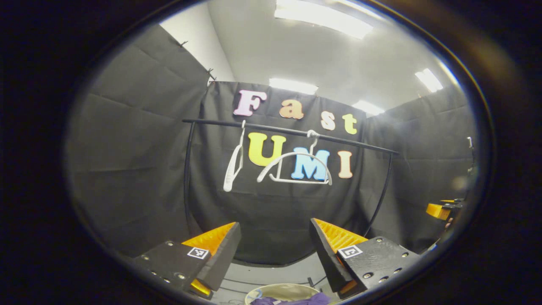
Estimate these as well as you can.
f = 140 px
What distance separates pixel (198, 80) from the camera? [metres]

approx. 1.074 m

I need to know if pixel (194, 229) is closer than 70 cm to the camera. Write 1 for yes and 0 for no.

0

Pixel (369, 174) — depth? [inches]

approx. 41.9 in

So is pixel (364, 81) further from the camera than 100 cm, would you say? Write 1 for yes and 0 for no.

1

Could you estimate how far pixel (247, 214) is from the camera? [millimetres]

approx. 1022 mm

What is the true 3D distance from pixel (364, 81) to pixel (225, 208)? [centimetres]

approx. 357.0 cm

